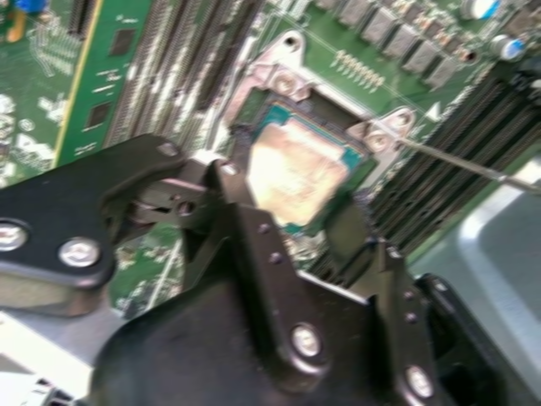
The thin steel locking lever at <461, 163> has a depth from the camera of 4 inches.
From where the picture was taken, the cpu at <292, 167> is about 6 inches away.
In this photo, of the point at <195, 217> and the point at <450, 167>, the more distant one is the point at <450, 167>.
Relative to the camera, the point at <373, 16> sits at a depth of 5 inches.
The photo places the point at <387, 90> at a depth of 5 inches.
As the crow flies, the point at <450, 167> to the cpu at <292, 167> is 3 inches.
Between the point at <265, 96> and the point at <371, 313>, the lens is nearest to the point at <371, 313>.
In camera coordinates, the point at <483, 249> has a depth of 6 inches.
